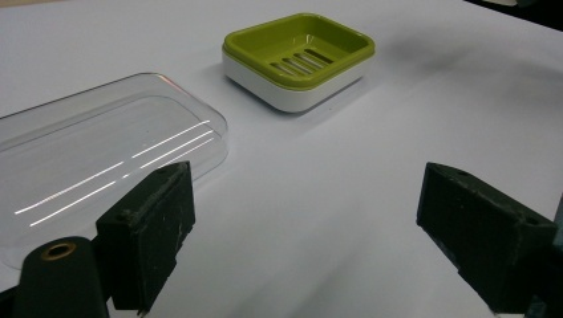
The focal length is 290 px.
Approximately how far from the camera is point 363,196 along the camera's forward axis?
19.4 centimetres

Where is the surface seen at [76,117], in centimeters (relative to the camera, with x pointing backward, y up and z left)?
(-20.8, 3.1, 15.0)

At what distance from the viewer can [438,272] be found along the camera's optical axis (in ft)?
0.539

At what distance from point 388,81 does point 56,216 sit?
0.987 ft

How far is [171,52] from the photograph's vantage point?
0.287 m

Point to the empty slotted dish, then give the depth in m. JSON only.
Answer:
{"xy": [299, 56], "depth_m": 0.295}

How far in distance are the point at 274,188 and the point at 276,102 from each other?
0.250 feet

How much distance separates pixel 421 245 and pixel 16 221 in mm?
228

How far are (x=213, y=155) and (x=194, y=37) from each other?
0.179 m

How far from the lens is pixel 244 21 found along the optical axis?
35.7 cm

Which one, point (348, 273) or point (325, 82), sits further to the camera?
point (325, 82)

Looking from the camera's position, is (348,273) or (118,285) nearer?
(118,285)

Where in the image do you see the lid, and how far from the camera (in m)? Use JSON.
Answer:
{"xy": [100, 164], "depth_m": 0.183}

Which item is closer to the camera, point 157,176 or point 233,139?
point 157,176

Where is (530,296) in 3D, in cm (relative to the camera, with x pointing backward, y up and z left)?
(-6.7, -3.2, -5.8)

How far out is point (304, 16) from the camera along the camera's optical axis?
30.0 centimetres

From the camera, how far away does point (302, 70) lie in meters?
0.275

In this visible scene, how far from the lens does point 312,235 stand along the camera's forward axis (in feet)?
0.558

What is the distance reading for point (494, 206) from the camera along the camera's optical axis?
0.070 metres
